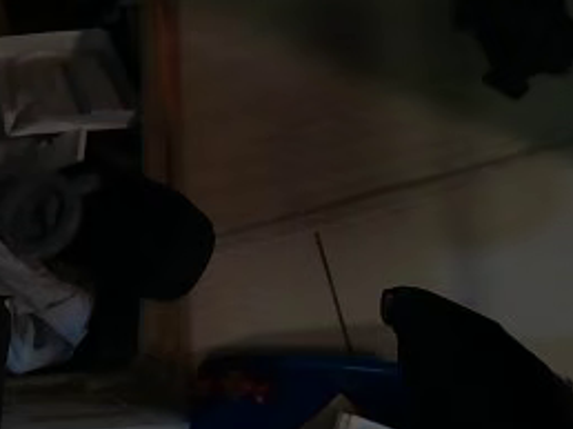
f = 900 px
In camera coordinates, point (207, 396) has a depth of 68.0 cm.
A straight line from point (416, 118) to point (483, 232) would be 10.9 cm long.
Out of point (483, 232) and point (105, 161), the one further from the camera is point (483, 232).
